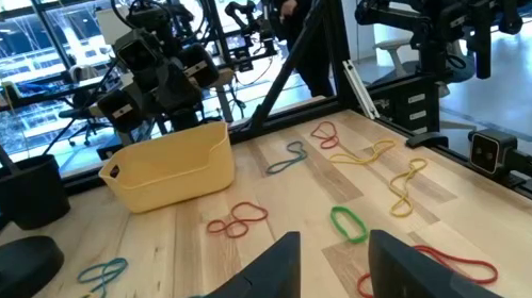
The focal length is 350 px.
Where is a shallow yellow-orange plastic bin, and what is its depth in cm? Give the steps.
Position in the image: (174, 178)
Endpoints: (109, 186), (231, 151)
Size in pixels = sqrt((231 - 109)^2 + (186 - 151)^2) = 127 px
Real size ≈ 19.0 cm
Depth = focal length * real size / size in pixels = 350 * 19.0 / 127 = 52.4 cm
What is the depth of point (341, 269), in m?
0.35
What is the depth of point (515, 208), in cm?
37.4
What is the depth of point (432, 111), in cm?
86.9
